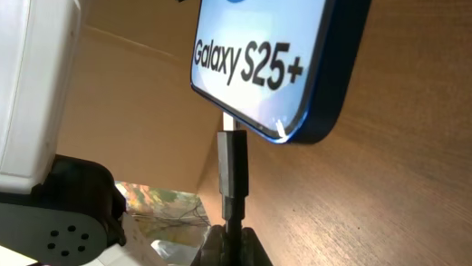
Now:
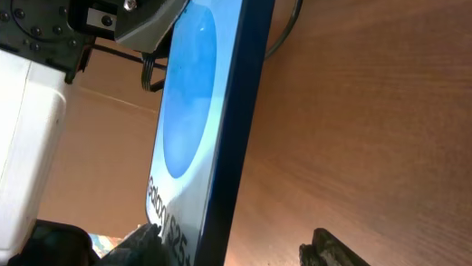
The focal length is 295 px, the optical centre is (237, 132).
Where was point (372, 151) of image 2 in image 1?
[425, 88]
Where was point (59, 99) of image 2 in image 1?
[72, 3]
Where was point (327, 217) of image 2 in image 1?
[363, 161]
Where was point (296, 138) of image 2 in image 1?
hidden
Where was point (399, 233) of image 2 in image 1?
[455, 178]
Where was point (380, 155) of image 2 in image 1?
[435, 92]
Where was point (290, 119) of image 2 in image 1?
hidden
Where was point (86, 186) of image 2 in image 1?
[103, 131]
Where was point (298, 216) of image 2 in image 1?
[329, 161]
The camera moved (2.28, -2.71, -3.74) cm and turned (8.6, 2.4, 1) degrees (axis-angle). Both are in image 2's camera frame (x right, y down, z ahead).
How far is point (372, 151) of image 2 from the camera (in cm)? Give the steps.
Match in image 1: (425, 88)
Lens distortion: small
Corrected for the turn = (425, 88) rotated by (-8.6, -2.4, -1) degrees = (406, 130)
Disparity in x = 406 − 372 = 34 px
Pixels from centre = 406 − 237 = 169 px
Depth = (focal length × move right − pixels from centre × move ahead) / disparity = (295 × 2.28 − 169 × (-3.74)) / 34 = (672.6 − (-632.06)) / 34 = 1304.66 / 34 = 38.4 cm
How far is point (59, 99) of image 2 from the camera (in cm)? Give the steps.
Match in image 1: (72, 3)
Lens distortion: small
Corrected for the turn = (72, 3) rotated by (-8.6, -2.4, -1) degrees = (63, 53)
Disparity in y = 53 − 99 = -46 px
Pixels from centre = 53 − 132 = -79 px
Depth = (focal length × move down − pixels from centre × move ahead) / disparity = (295 × (-2.71) − (-79) × (-3.74)) / (-46) = (-799.45 − 295.46) / (-46) = -1094.91 / (-46) = 23.8 cm
